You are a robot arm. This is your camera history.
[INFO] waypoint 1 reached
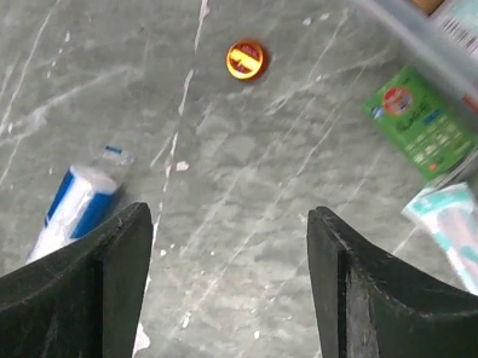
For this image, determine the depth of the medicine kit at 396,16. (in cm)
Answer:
15.7 centimeters
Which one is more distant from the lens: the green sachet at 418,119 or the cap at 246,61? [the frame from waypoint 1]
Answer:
the cap
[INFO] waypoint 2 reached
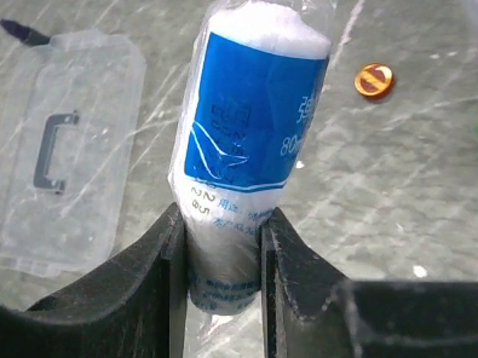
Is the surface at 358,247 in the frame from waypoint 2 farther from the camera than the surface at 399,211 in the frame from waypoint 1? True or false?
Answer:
true
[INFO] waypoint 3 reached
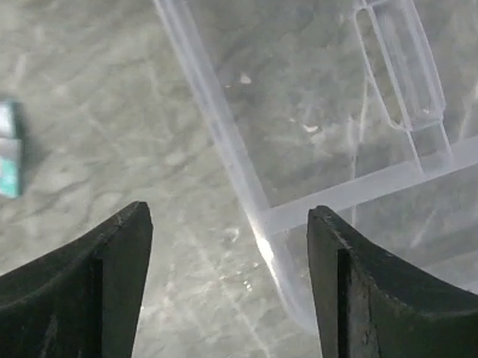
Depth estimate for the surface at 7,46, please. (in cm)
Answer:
21.1 centimeters
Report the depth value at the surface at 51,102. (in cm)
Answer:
21.7 centimeters
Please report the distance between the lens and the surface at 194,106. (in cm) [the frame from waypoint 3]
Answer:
21.1 centimeters
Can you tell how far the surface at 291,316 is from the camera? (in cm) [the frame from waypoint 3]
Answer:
23.7 centimeters
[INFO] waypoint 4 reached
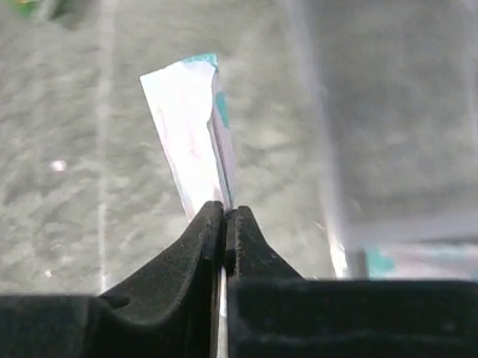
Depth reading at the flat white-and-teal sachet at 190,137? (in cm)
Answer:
16.1 centimeters
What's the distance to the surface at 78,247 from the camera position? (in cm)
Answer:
27.6 centimeters
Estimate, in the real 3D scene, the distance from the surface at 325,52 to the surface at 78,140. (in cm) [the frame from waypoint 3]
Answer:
11.9 centimeters
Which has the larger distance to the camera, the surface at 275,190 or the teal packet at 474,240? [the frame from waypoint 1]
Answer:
the surface at 275,190
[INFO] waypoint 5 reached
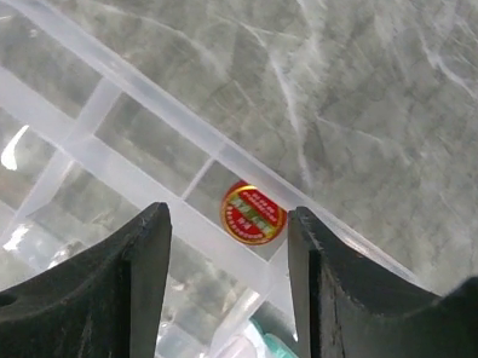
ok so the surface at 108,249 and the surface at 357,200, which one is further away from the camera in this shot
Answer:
the surface at 357,200
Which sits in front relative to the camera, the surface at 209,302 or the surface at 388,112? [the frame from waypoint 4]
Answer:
the surface at 209,302
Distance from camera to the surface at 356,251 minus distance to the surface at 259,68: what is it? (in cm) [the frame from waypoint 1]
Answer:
-18.8 centimeters
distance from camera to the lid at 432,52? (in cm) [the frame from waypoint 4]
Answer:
20.0 centimeters
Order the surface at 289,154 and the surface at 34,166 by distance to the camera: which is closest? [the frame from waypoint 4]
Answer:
the surface at 289,154
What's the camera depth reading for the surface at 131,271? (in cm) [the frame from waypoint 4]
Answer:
27.0 centimeters
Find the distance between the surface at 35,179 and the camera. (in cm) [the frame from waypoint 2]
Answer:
49.4 centimeters
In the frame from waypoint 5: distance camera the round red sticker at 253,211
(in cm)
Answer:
18.5 centimeters
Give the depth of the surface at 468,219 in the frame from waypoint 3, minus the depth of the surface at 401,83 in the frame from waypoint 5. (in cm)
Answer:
3.8 centimeters
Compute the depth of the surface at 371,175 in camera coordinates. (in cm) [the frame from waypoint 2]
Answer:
32.5 centimeters
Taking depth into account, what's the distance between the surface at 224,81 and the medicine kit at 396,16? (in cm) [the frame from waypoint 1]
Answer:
16.0 centimeters
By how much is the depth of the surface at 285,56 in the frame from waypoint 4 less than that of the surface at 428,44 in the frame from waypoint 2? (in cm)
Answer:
10.7 centimeters
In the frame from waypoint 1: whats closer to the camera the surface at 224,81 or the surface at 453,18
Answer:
the surface at 453,18
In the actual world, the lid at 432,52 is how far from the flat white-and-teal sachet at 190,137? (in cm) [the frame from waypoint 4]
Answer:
11.4 centimeters
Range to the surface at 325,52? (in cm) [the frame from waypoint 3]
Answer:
19.8 centimeters
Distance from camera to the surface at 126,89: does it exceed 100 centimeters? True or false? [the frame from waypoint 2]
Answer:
false
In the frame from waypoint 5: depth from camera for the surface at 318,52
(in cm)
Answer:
17.6 centimeters
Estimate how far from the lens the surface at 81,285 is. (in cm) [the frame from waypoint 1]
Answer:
9.1 centimeters
